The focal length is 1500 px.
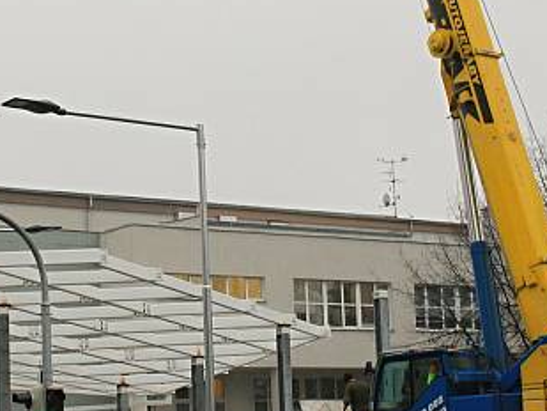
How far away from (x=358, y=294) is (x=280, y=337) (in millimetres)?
23975

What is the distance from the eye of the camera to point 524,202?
23317 mm

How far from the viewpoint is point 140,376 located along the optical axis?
46316 mm

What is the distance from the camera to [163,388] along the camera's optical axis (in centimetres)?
4858

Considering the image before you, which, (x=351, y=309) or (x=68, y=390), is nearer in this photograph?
(x=68, y=390)

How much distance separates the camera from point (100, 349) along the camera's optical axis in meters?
41.1

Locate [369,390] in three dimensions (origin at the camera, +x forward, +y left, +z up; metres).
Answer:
(27.37, -1.74, -3.36)

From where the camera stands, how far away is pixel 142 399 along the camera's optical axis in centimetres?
5636

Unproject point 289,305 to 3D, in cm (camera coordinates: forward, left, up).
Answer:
(5801, -61, -386)

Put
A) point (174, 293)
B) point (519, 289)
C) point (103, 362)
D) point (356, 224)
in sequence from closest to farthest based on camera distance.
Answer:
point (519, 289), point (174, 293), point (103, 362), point (356, 224)

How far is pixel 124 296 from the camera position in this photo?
3261 centimetres

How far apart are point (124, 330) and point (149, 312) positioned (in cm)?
349

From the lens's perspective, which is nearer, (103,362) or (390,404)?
(390,404)

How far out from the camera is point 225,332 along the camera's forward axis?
39.2 meters

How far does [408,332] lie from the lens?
60525 millimetres

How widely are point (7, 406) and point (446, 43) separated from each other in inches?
476

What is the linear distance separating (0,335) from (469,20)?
11789 mm

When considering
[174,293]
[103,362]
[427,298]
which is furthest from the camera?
[427,298]

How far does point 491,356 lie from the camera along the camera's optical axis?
81.4ft

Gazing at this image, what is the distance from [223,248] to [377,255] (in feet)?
23.7

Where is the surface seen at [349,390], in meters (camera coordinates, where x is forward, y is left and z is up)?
(27.35, -1.38, -3.36)

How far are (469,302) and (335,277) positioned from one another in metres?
8.95
